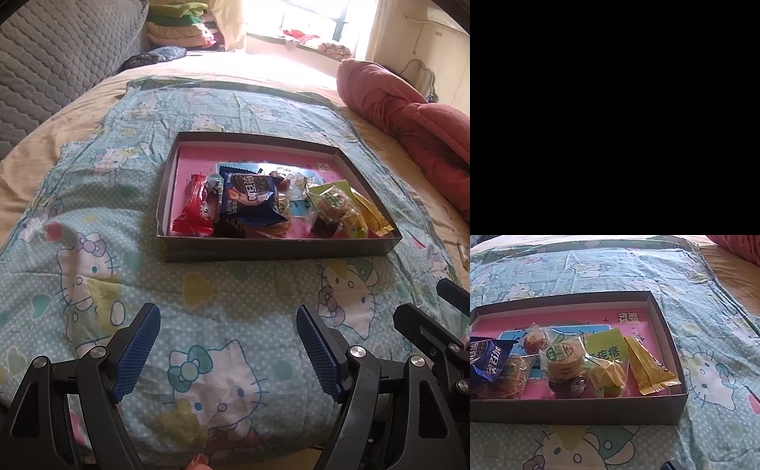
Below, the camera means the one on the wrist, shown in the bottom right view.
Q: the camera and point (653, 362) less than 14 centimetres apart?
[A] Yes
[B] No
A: B
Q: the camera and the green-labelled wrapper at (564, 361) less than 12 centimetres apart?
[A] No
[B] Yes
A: A
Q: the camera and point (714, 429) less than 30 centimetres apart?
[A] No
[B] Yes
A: B
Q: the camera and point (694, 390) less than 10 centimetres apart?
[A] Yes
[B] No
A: B
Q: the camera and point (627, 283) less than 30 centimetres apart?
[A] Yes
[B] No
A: B
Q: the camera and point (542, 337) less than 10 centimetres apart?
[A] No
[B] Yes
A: A
